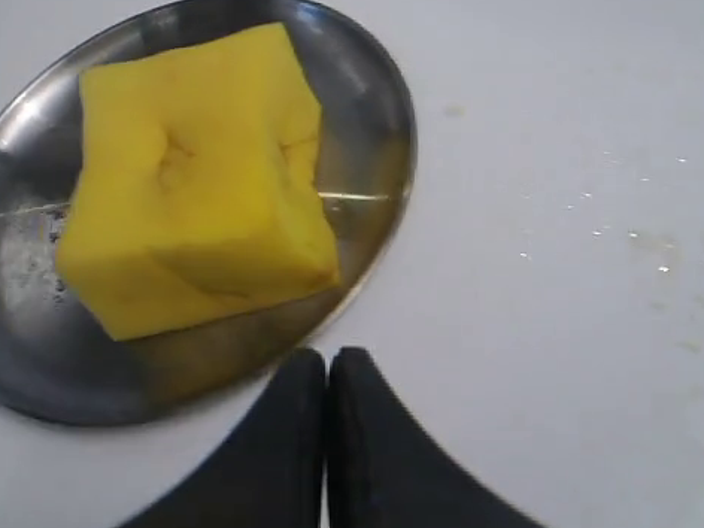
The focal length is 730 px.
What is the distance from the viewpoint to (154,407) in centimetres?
31.6

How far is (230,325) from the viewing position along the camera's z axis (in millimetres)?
330

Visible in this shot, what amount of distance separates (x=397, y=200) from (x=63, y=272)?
0.495 feet

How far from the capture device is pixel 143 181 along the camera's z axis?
0.966 feet

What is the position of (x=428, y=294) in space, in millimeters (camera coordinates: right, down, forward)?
(34, 13, 328)

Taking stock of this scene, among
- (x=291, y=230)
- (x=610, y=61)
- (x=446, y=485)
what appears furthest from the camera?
(x=610, y=61)

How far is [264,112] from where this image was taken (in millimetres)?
302

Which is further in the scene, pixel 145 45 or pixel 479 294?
pixel 145 45

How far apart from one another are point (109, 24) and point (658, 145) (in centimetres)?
33.5

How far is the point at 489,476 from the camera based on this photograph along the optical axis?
28.7 cm

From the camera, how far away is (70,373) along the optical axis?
0.334 metres

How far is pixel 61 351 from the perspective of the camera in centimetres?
34.1

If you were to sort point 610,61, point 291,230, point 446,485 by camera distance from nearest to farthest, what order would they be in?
point 446,485 → point 291,230 → point 610,61

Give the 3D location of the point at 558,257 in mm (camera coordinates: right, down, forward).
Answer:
(89, -3, 325)

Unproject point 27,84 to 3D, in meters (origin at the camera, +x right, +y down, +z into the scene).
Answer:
(-0.189, -0.105, 0.418)

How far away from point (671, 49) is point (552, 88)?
0.192 ft

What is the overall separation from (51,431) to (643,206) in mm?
282

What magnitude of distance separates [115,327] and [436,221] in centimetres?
15.3

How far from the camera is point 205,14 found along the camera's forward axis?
426 millimetres

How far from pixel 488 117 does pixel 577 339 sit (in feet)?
0.403

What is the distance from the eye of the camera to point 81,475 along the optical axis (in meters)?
0.320
